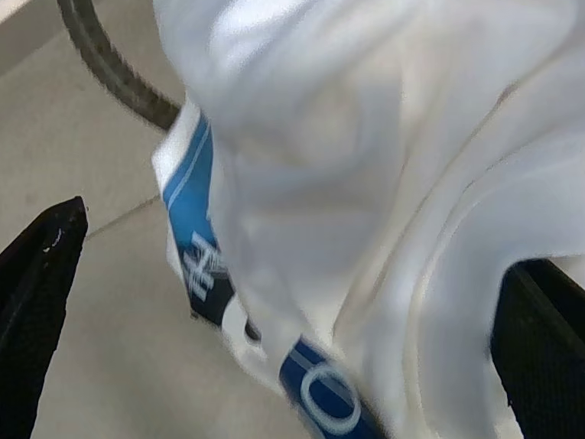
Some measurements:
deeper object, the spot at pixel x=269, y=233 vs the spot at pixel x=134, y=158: The spot at pixel x=134, y=158
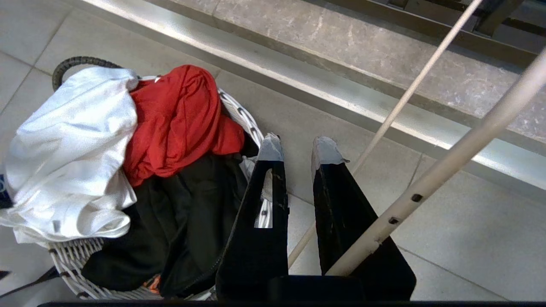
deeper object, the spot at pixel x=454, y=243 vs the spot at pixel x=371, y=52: The spot at pixel x=454, y=243
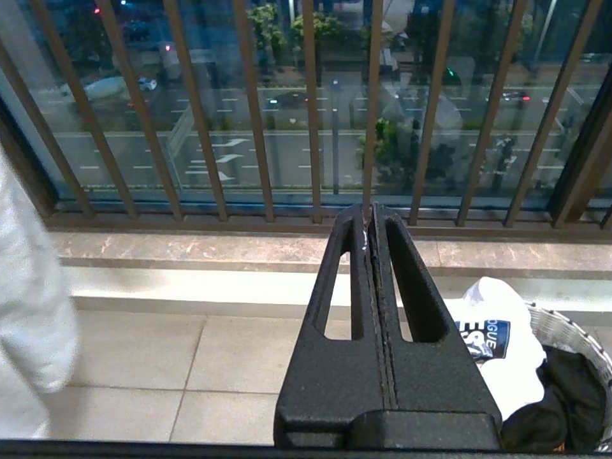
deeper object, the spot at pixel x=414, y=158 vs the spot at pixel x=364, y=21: The spot at pixel x=414, y=158
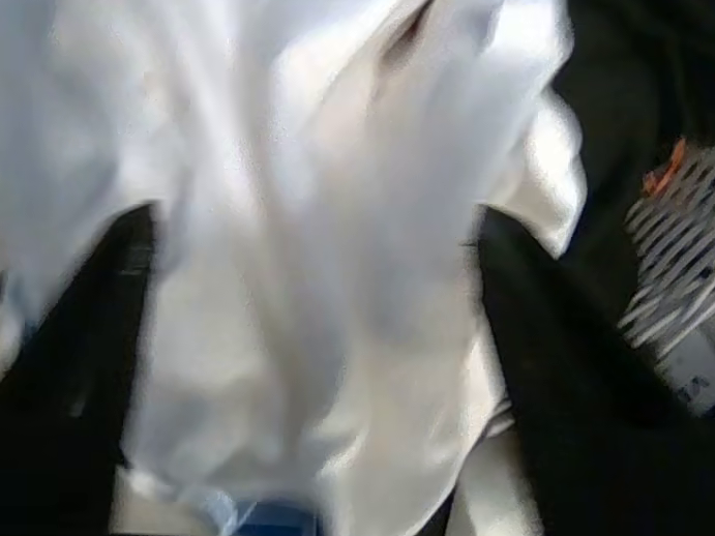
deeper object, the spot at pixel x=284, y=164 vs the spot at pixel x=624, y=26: The spot at pixel x=624, y=26
